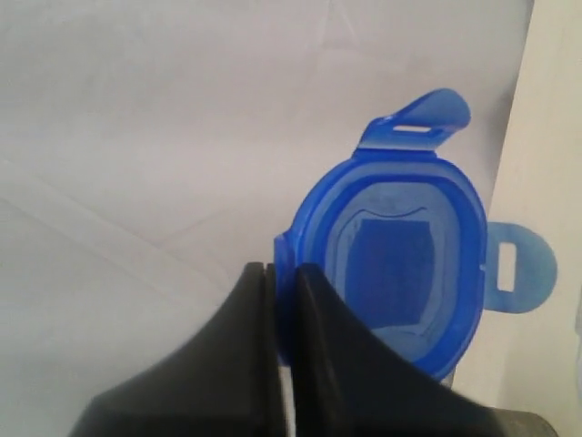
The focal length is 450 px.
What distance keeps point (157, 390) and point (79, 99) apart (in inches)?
14.69

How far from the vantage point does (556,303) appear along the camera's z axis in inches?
13.60

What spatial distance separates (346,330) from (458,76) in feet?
1.281

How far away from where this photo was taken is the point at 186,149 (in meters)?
0.395

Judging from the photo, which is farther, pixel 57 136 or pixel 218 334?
pixel 57 136

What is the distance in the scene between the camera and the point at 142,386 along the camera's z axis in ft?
0.200

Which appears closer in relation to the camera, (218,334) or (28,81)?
(218,334)

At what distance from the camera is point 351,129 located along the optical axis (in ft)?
1.356

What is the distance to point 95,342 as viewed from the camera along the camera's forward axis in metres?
0.405

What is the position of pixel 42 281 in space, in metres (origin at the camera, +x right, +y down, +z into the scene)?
(-0.214, 0.072, 0.393)

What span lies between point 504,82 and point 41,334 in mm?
478

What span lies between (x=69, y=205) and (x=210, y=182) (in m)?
0.121

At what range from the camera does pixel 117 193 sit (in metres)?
0.392

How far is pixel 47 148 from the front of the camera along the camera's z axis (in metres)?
0.381

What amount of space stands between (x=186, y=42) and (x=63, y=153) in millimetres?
141

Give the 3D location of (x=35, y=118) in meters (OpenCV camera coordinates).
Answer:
(-0.212, -0.066, 0.377)

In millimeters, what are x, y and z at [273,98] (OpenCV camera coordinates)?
(-14, -89, 399)

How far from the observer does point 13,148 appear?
378mm

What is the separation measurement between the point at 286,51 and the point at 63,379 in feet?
1.160

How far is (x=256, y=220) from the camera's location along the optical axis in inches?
16.23
